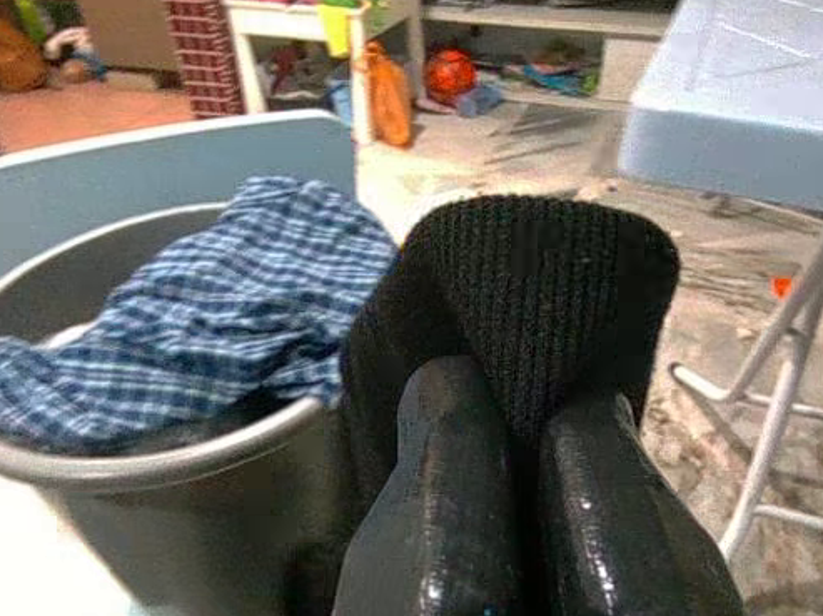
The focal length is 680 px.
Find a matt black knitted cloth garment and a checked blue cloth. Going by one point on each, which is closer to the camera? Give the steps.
Matt black knitted cloth garment: at (551, 289), depth ≈ 8.1 cm
Checked blue cloth: at (244, 306), depth ≈ 43.7 cm
Depths: 8.1 < 43.7
Answer: matt black knitted cloth garment
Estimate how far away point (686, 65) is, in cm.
39.5
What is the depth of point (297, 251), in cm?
49.5
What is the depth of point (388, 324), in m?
0.098
